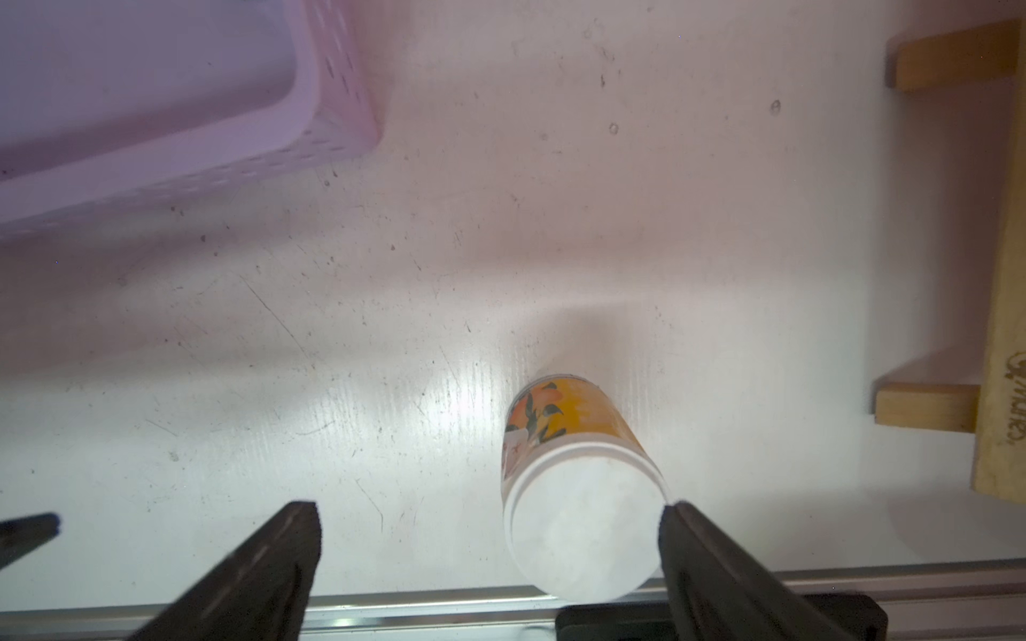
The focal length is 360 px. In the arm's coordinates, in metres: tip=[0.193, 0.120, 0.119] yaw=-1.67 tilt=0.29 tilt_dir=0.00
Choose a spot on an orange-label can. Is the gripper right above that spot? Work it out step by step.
Orange-label can: pixel (577, 532)
Where the gripper would land: (506, 377)
Gap right in the image ≈ 0.030 m
Gap up in the image ≈ -0.034 m
Image right, in the arm's axes = (cos(yaw), sin(yaw)) = (cos(-1.67), sin(-1.67)) = (-0.099, -0.995)
Image up, in the arm's axes = (-sin(yaw), cos(yaw)) = (0.995, -0.099)
Move = gap right × image right + gap up × image up = 0.030 × (-0.099, -0.995) + (-0.034) × (0.995, -0.099) = (-0.037, -0.026) m
Goal = tip + move = (0.193, 0.120) + (-0.037, -0.026) = (0.156, 0.094) m
Distance to move = √((-0.037)² + (-0.026)²) = 0.045 m
Lined up (within 0.02 m)? 0.045 ≥ 0.02, so no
